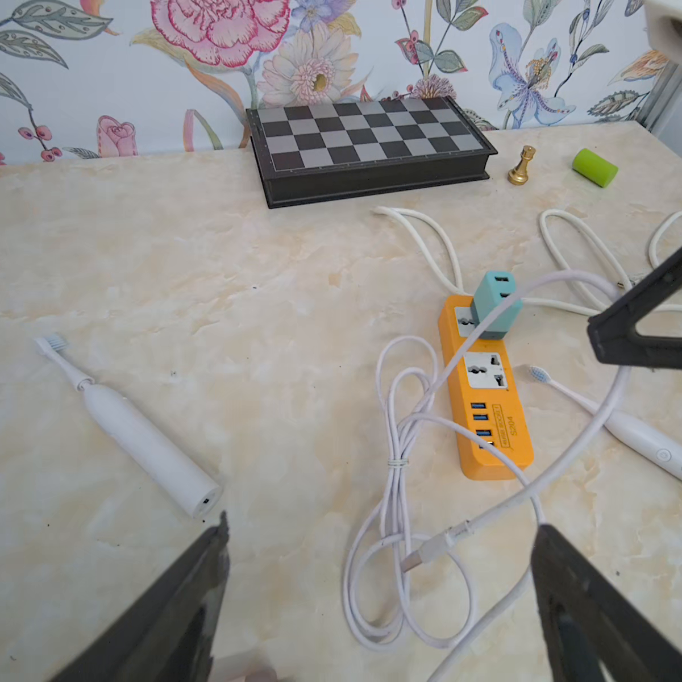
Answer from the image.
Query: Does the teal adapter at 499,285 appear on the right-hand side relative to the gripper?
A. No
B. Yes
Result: B. Yes
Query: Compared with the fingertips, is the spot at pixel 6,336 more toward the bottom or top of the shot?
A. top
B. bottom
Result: A. top
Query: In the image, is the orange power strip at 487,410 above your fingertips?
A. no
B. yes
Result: B. yes
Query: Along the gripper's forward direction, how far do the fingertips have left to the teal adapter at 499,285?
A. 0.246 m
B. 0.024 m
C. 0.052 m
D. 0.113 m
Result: A. 0.246 m
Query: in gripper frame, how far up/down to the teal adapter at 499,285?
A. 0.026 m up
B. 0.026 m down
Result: B. 0.026 m down
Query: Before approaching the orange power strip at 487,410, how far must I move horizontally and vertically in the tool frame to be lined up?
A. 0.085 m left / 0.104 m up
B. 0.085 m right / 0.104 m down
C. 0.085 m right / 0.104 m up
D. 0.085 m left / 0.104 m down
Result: B. 0.085 m right / 0.104 m down
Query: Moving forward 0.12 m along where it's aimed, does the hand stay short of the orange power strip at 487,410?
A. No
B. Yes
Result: B. Yes
